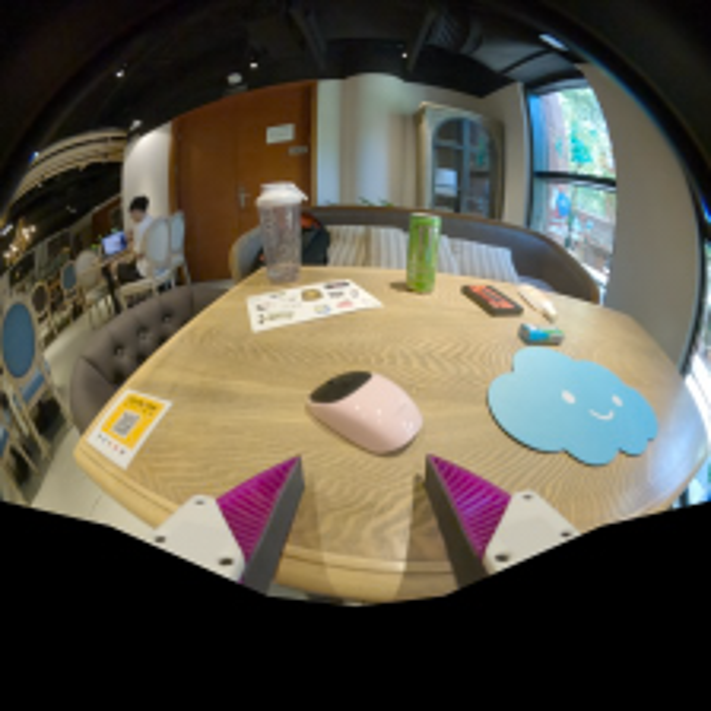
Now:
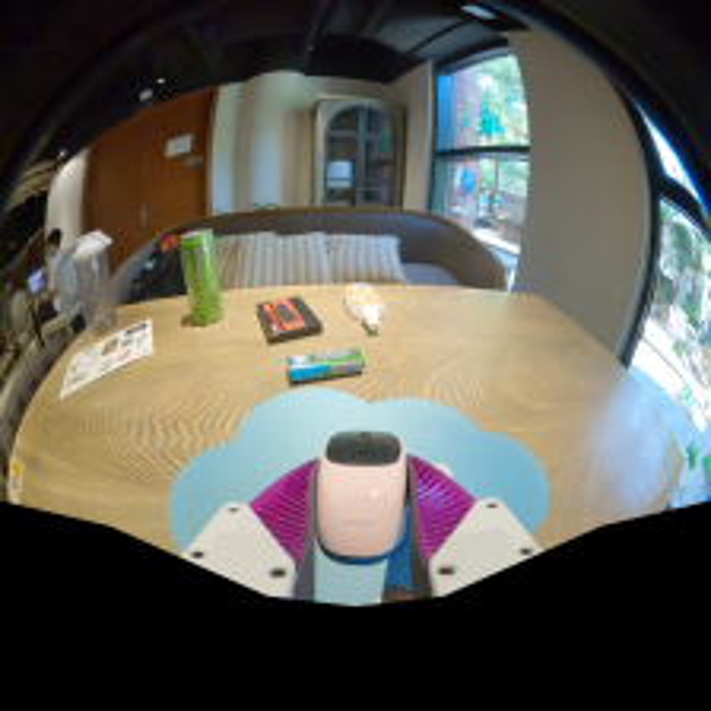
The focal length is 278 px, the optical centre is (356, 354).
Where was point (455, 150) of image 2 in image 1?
[550, 173]
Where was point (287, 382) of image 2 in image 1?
[522, 342]
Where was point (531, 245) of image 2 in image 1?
[619, 272]
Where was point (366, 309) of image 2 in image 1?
[545, 303]
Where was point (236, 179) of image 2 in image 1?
[342, 173]
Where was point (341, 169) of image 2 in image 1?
[447, 177]
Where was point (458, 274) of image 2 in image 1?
[562, 290]
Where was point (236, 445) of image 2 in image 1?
[518, 374]
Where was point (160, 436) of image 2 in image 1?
[449, 366]
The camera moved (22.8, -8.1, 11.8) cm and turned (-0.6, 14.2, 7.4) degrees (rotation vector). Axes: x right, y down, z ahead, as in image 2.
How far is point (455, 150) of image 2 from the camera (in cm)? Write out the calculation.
In image 1: (550, 173)
Lens distortion: too large to triangulate
Estimated depth ≈ 160.0 cm
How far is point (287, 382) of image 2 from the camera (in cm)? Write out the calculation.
In image 1: (522, 342)
Lens distortion: too large to triangulate
Estimated depth ≈ 30.3 cm
